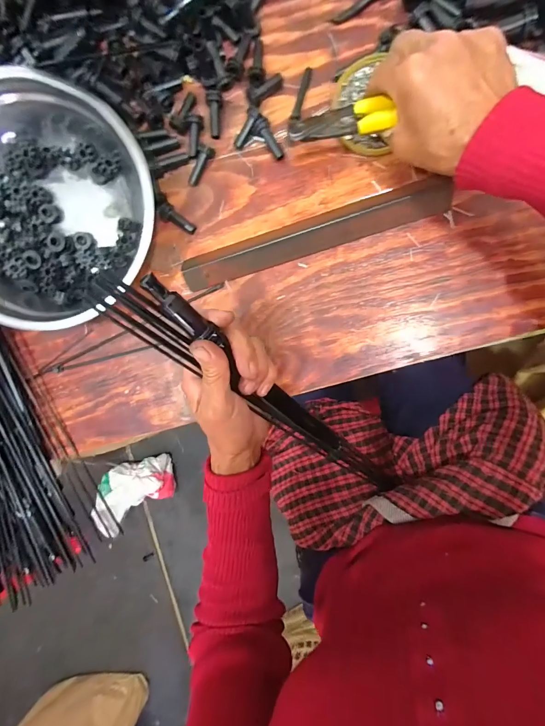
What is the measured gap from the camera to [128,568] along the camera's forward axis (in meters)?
1.259

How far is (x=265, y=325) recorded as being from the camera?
1.182ft

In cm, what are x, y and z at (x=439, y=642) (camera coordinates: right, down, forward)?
(11.3, 18.9, 23.1)

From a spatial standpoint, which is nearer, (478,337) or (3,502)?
(478,337)

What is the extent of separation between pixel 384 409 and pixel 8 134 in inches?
23.50

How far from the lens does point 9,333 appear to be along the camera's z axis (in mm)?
399

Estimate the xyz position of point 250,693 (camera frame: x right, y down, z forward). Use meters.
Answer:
(-0.018, 0.260, 0.269)

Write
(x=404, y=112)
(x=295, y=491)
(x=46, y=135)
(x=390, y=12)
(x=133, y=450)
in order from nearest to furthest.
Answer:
(x=404, y=112) < (x=390, y=12) < (x=46, y=135) < (x=295, y=491) < (x=133, y=450)

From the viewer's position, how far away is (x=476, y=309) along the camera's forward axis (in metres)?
0.333

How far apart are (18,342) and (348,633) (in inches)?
17.82

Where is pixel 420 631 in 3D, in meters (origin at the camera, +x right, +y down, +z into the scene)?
(0.108, 0.196, 0.249)

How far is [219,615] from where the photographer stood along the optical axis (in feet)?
1.087

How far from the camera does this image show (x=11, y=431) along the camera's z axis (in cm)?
38.7

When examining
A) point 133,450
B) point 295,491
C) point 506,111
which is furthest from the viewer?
point 133,450

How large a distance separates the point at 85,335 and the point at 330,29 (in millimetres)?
400

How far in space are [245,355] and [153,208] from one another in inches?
6.60

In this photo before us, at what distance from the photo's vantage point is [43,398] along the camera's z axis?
1.319 ft

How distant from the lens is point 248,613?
0.338 m

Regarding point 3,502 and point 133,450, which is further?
point 133,450

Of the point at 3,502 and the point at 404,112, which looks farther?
the point at 3,502

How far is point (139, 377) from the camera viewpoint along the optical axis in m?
0.386

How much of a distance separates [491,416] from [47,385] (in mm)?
570

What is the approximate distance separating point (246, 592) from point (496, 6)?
57.8 centimetres
